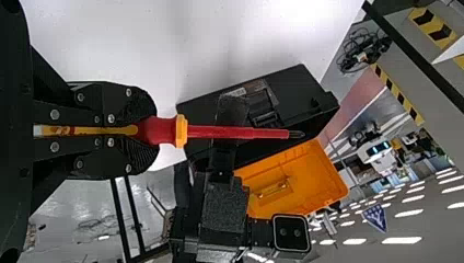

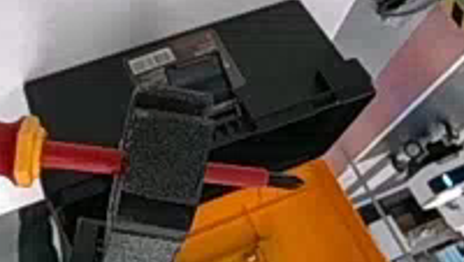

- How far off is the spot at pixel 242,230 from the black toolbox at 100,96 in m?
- 0.28 metres
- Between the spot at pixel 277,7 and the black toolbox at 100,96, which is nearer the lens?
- the black toolbox at 100,96
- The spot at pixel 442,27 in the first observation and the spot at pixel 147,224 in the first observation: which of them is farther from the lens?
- the spot at pixel 147,224 in the first observation
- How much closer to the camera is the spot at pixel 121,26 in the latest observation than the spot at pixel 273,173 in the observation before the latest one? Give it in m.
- 0.17 metres
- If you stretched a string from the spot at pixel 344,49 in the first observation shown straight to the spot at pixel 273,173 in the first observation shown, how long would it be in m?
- 1.87 metres
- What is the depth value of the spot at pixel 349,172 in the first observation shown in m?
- 6.91 metres
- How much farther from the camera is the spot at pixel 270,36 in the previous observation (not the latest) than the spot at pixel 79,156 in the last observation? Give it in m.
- 0.31 metres
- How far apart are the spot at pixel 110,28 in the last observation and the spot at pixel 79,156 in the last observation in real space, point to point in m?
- 0.37 metres
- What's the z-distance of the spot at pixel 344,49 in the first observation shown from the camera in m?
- 2.09 metres
